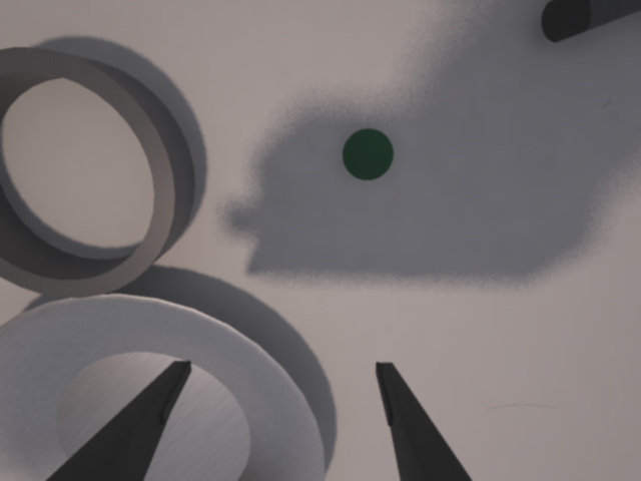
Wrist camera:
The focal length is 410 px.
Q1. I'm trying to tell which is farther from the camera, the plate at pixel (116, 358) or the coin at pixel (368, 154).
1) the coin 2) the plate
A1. 2

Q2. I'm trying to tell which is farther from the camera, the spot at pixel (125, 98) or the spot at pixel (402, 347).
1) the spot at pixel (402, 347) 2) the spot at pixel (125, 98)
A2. 1

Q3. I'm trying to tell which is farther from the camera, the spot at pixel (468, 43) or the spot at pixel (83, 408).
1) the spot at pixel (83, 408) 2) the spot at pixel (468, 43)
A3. 1

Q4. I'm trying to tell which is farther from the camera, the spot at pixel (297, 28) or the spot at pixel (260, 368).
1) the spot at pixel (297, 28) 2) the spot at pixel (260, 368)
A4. 2

